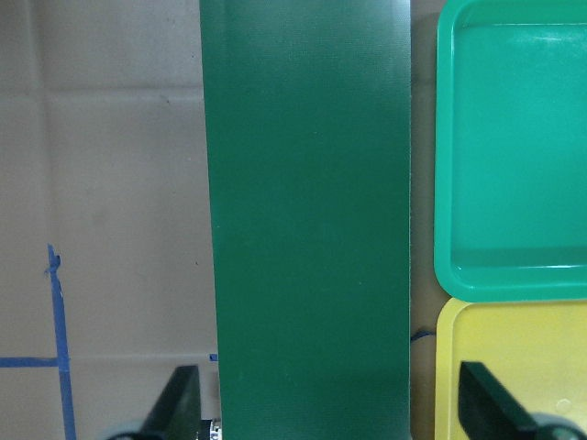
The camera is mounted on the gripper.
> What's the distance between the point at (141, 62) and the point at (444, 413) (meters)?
0.413
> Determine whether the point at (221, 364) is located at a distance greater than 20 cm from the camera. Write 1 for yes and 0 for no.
1
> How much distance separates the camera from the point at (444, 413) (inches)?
15.1
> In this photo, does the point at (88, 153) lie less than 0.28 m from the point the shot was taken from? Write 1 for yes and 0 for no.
0
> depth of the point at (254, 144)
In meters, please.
0.306
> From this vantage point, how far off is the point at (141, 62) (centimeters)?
36.8
